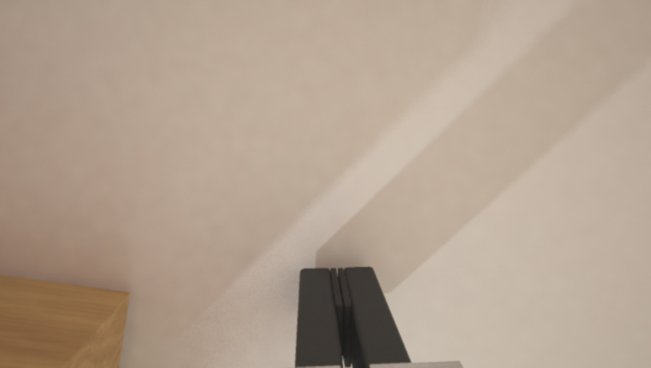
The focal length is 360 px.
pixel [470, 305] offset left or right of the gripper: right by 6 centimetres
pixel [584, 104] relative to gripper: right by 10 centimetres; up by 7 centimetres; forward by 2 centimetres
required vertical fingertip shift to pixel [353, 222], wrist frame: up by 3 centimetres
